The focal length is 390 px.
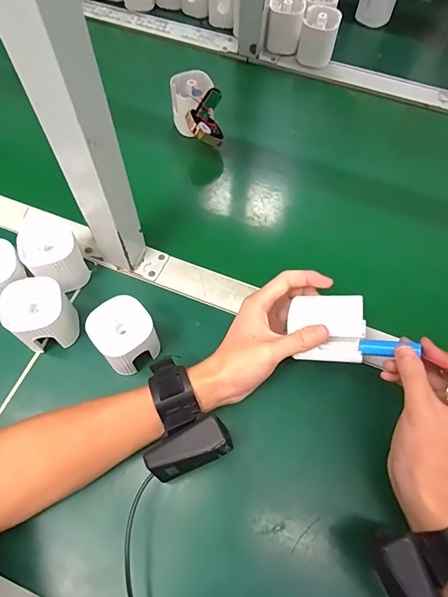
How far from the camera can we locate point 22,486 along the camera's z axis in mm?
295

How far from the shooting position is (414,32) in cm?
72.5

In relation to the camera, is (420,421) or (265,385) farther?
(265,385)

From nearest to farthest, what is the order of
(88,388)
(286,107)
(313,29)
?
(88,388) → (313,29) → (286,107)

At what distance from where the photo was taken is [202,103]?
1.704ft

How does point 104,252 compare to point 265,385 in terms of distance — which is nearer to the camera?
point 265,385

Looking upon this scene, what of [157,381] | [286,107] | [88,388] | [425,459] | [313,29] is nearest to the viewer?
[425,459]

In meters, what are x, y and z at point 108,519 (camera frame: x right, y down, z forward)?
(-0.102, 0.194, 0.344)

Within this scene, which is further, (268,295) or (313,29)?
(313,29)

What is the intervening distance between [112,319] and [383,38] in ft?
2.34

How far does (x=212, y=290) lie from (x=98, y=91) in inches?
9.11

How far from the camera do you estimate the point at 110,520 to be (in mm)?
344

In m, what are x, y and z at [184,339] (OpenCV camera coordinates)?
(-0.043, 0.045, 0.422)

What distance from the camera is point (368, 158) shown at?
668mm

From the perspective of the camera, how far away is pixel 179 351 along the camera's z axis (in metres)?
0.41

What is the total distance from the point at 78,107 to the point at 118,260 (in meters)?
0.20

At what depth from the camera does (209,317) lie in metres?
0.43

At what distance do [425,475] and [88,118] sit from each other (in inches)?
14.32

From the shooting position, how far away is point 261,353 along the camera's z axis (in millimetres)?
329

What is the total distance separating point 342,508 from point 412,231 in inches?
17.76

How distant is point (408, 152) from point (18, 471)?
2.228ft

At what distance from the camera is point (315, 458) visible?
1.251 ft

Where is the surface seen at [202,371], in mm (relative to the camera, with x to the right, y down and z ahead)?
(-19, 65, 348)
